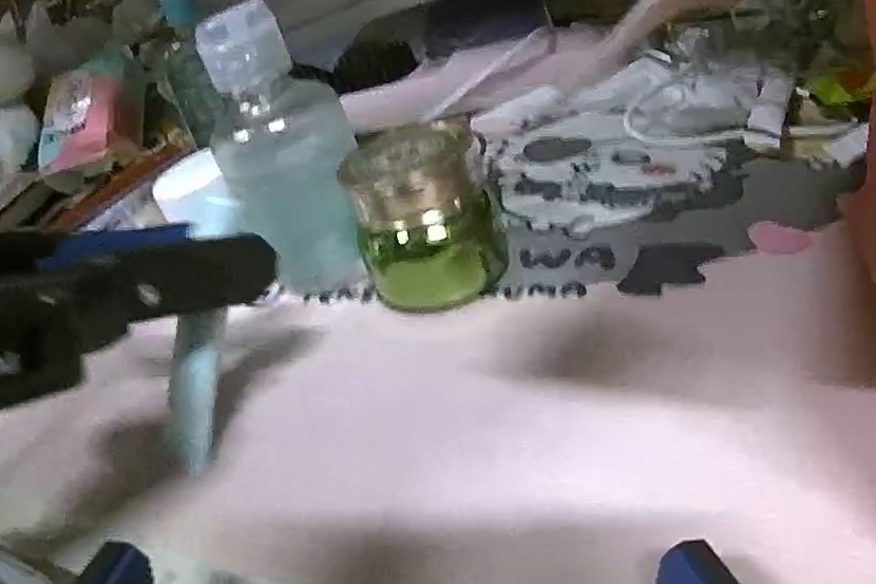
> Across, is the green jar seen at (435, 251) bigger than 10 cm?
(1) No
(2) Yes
(1)
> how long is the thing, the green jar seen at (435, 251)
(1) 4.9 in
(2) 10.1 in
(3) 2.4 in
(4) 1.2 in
(3)
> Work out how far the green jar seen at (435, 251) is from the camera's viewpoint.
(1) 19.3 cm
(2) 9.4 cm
(1)
